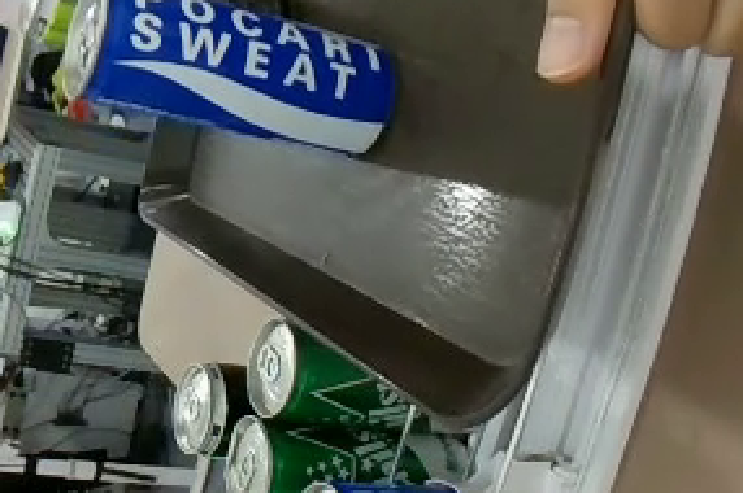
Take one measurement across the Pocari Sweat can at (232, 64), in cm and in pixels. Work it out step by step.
Physical size ~ 5.3 cm
Edge pixels: (220, 127), (244, 7)
Size in pixels = sqrt((244 - 220)**2 + (127 - 7)**2) = 122 px
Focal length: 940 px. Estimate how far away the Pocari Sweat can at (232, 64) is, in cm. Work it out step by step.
Depth = focal length * physical size / size in pixels = 940 * 5.3 / 122 = 40.8 cm
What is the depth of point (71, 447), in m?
3.660
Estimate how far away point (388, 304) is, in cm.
42.4
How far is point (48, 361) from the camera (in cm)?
308.3
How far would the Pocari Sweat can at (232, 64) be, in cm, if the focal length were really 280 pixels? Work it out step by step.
Depth = focal length * physical size / size in pixels = 280 * 5.3 / 122 = 12.2 cm
